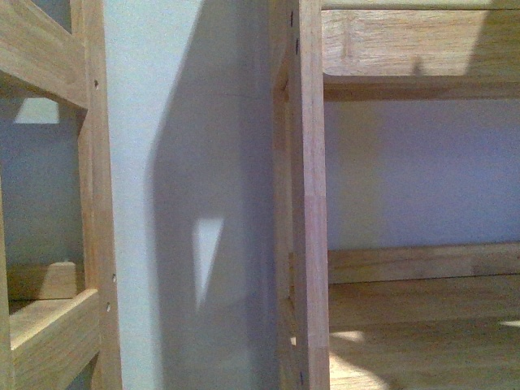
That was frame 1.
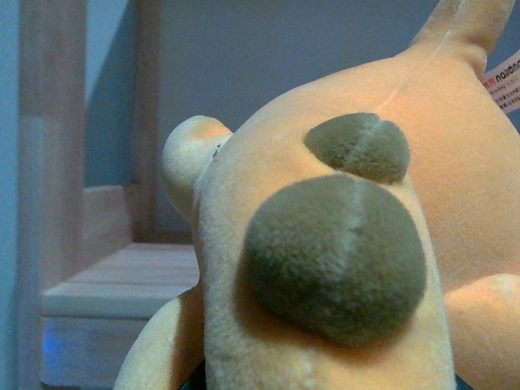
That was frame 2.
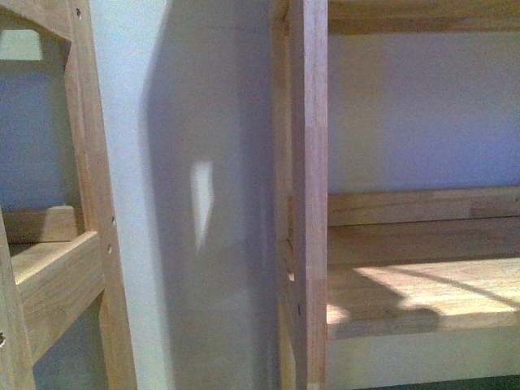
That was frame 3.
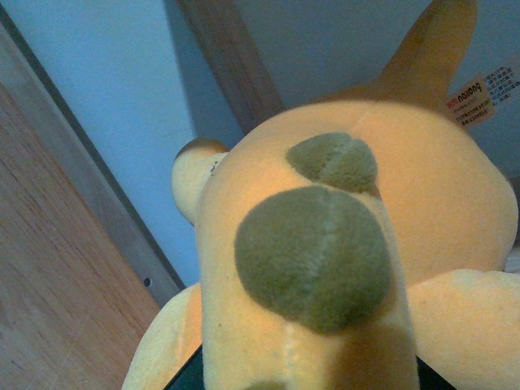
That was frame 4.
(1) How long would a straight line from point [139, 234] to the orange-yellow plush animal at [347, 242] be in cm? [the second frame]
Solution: 48.2
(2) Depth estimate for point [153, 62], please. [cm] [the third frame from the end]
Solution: 53.6
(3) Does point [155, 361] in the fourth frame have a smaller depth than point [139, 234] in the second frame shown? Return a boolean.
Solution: true
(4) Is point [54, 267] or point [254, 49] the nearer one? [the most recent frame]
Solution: point [54, 267]
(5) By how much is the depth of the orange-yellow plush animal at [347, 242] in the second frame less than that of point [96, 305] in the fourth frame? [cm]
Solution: 7.0
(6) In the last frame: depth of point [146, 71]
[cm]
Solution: 37.2
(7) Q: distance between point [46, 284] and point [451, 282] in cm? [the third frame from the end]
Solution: 28.4
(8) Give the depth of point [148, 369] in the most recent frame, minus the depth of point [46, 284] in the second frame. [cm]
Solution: -18.9
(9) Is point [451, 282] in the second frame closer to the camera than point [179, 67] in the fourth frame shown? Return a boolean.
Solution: true
